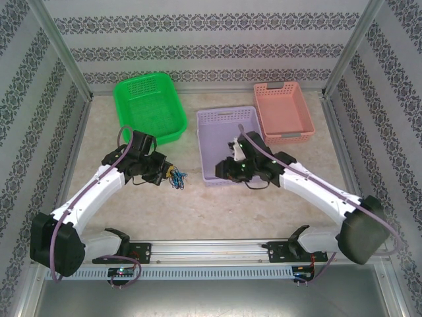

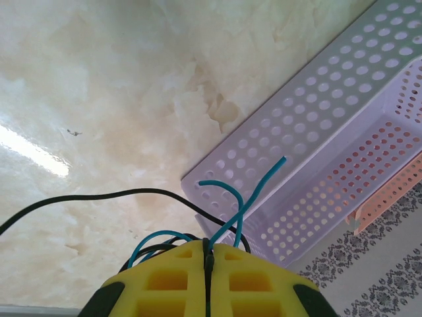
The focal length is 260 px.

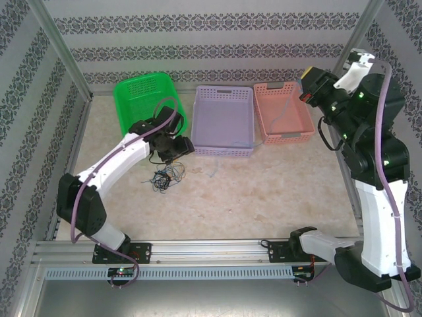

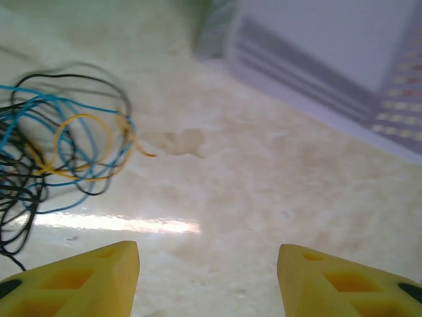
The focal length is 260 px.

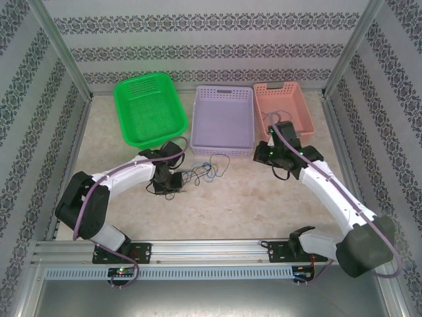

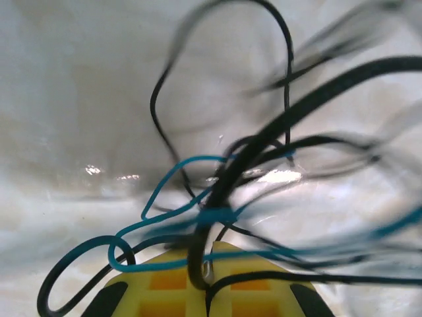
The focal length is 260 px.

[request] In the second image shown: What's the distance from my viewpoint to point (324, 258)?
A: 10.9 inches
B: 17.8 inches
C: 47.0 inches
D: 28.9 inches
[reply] D
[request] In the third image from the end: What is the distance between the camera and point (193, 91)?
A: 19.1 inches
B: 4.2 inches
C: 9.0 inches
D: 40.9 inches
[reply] C
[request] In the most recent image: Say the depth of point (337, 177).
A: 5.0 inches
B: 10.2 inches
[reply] A
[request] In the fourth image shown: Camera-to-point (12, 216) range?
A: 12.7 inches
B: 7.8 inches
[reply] B
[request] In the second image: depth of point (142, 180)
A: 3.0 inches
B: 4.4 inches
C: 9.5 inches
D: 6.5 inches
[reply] C
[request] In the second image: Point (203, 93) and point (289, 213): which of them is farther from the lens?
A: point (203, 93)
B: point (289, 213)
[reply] B
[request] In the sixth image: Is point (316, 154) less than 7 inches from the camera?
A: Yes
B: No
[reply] A
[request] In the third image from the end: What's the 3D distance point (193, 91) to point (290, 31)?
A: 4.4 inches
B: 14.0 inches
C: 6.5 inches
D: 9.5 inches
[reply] A
